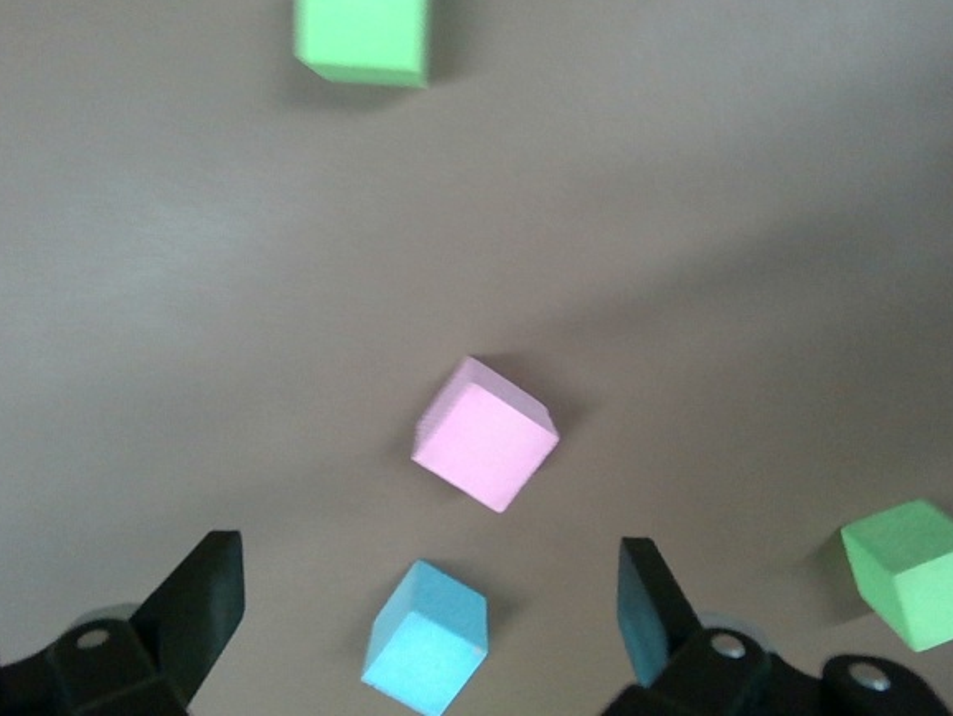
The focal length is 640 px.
- If fog creeps into the image from the top edge, which of the light pink block at pixel column 487, row 434 or the light blue block at pixel column 427, row 645 is swallowed first?
[A] the light pink block
[B] the light blue block
- [A] the light pink block
- Would a person facing the camera need to reach to their left to get the green block at pixel column 919, row 566?
[A] no
[B] yes
- [B] yes
- With scissors working down from the picture's top, which of the light blue block at pixel column 427, row 645 or the light pink block at pixel column 487, row 434 do they reach first?
[A] the light blue block
[B] the light pink block
- [B] the light pink block
- In a copy of this image mirrored left-to-right, is the green block at pixel column 919, row 566 to the left or right of the light pink block at pixel column 487, row 434?
[A] right
[B] left
- [B] left
